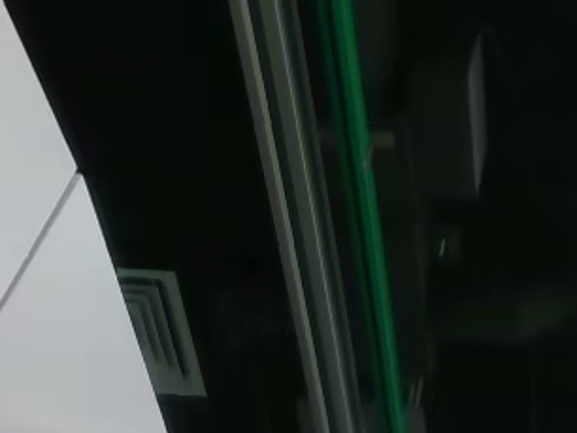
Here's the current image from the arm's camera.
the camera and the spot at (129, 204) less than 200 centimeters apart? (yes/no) no
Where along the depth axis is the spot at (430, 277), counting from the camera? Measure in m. approximately 3.020 meters
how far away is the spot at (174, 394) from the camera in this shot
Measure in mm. approximately 3207 millimeters
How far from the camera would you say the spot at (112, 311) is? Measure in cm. approximately 99.2 centimeters
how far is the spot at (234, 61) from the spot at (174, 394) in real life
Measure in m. approximately 1.089 meters
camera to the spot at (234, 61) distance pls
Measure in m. approximately 2.546 meters
